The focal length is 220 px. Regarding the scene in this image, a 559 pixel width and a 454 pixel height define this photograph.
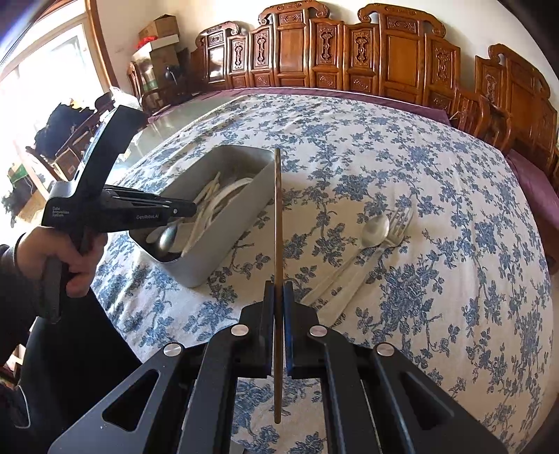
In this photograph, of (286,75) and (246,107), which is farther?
(286,75)

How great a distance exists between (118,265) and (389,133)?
23.07 inches

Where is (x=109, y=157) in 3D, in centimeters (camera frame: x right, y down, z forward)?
(-13.2, -6.1, 12.1)

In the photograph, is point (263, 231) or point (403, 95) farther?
point (403, 95)

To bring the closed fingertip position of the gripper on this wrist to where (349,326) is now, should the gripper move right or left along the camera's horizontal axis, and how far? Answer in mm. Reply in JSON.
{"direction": "right", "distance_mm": 66}

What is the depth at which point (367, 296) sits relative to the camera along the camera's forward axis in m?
0.20

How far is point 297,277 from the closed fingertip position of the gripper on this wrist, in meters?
0.09

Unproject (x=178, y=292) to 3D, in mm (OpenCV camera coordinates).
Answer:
(-116, 67, 227)

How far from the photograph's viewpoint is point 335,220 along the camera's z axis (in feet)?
0.86

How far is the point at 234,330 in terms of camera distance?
0.08 meters

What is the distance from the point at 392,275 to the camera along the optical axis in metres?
0.20

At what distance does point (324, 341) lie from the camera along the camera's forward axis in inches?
2.85

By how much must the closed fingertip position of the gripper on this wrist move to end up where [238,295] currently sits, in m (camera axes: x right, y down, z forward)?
(-0.043, 0.026, 0.087)

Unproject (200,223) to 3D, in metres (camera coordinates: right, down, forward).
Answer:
(-0.100, -0.016, 0.264)

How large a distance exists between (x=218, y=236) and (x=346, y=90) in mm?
1292

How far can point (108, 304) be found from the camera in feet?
0.73

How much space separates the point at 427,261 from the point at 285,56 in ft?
4.95

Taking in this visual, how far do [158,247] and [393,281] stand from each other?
0.28 metres

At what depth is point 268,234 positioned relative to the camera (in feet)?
0.86

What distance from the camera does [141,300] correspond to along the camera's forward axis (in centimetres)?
22.3

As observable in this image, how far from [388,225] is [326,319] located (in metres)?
0.13

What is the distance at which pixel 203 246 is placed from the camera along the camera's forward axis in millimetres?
209

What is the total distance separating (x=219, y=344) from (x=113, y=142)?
162 mm

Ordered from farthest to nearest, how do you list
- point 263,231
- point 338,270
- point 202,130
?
point 202,130, point 263,231, point 338,270

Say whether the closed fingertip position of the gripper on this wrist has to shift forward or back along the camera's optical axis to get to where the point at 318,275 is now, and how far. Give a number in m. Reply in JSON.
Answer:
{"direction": "forward", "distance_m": 0.090}

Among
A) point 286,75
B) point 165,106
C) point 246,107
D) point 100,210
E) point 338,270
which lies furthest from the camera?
point 165,106
